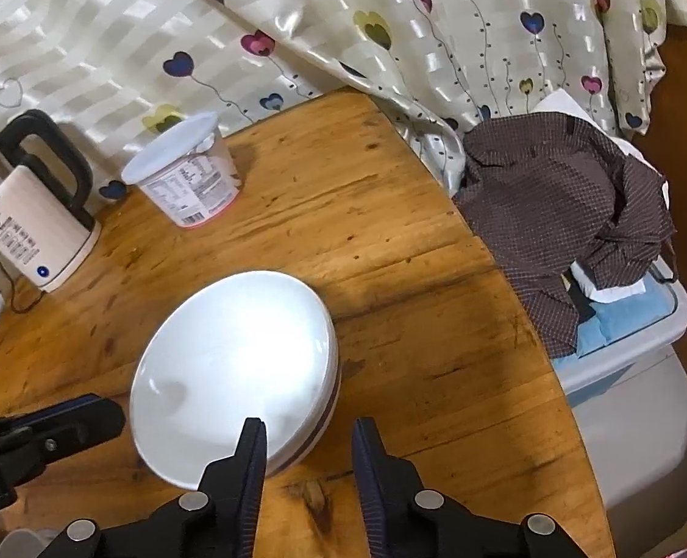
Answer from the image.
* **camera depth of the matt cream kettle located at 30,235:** 0.382 m
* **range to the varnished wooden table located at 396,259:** 0.252 m
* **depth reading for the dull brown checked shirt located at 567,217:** 0.470 m
